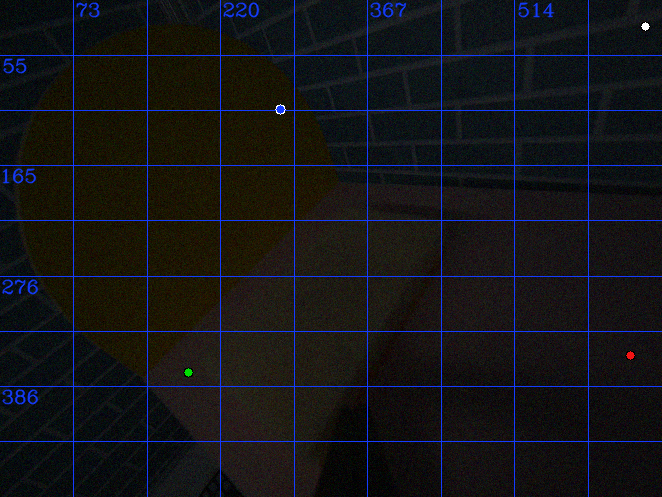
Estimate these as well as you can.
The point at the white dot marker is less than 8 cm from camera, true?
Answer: No
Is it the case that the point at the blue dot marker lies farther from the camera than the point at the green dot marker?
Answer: Yes
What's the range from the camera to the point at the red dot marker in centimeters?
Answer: 9.0 cm
